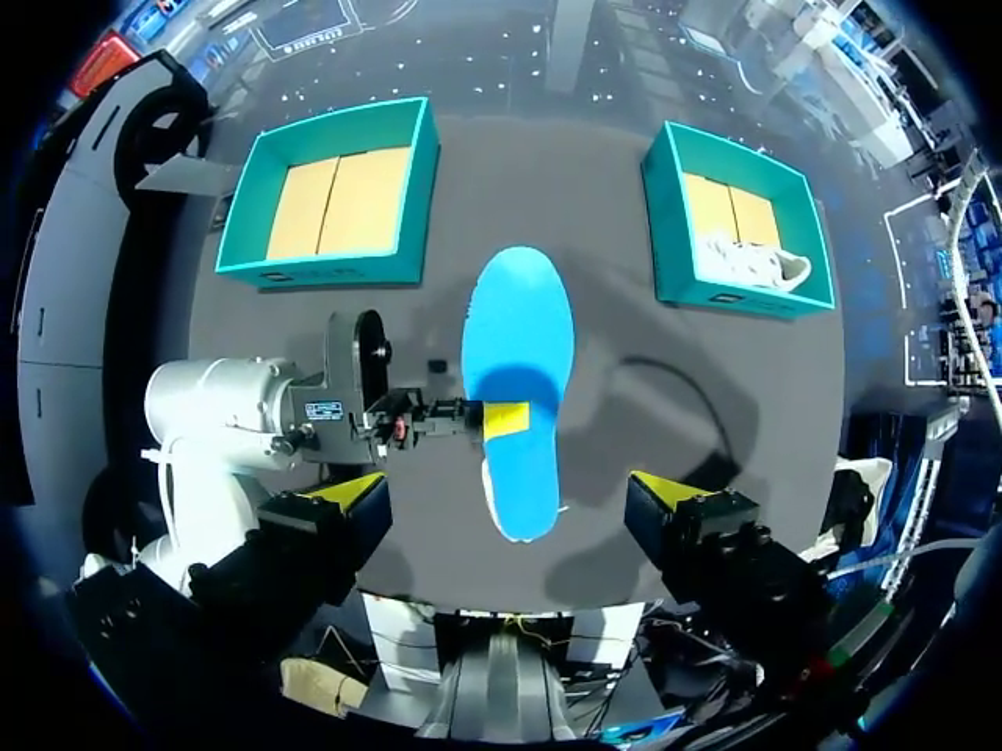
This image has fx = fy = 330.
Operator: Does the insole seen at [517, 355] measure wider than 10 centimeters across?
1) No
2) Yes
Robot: 1
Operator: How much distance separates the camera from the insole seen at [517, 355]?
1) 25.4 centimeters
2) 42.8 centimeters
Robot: 1
